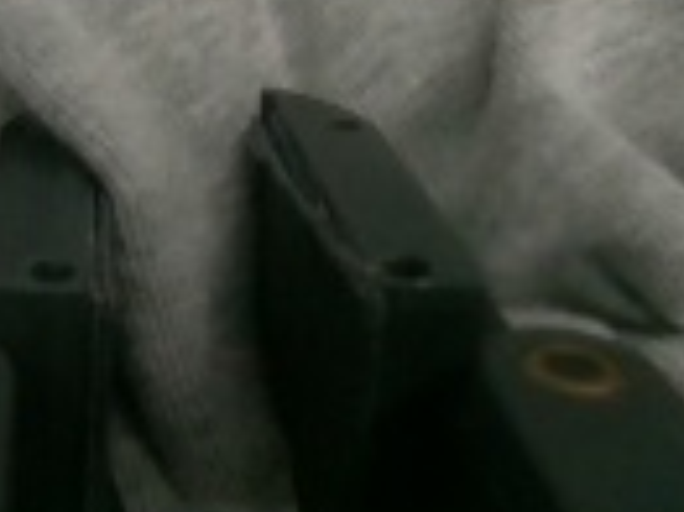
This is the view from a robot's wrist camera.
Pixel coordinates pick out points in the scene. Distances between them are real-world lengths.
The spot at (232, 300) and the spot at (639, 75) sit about 4 centimeters from each other.
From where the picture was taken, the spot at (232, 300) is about 9 centimeters away.
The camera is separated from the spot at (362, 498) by 8 centimeters.
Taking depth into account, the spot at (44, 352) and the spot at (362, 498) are 2 centimeters apart.
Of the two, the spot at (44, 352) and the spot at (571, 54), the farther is the spot at (571, 54).
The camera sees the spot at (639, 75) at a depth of 10 centimeters.
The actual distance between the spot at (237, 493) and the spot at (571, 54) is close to 4 centimeters.
